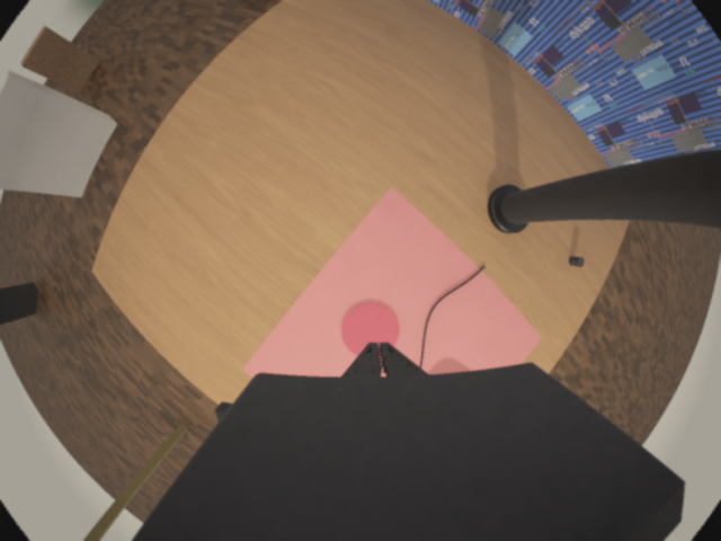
From where the picture was taken, the coaster at (368,327) is about 44.4 centimeters away.
The distance from the camera to the cap at (576,262) is 42.3 centimeters.
In camera coordinates, point (442,139) has a depth of 41.7 centimeters.
